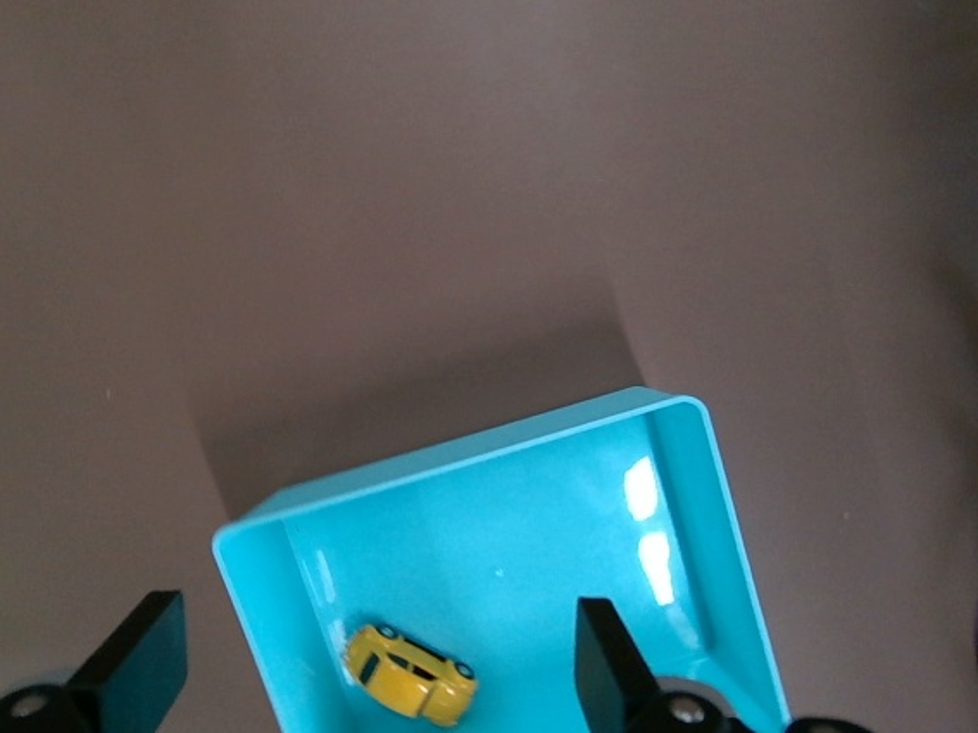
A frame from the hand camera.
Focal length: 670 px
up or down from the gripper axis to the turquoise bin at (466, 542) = down
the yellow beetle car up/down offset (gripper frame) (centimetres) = down 20.8
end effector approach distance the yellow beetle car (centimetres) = 31.0
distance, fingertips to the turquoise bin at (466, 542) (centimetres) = 36.7
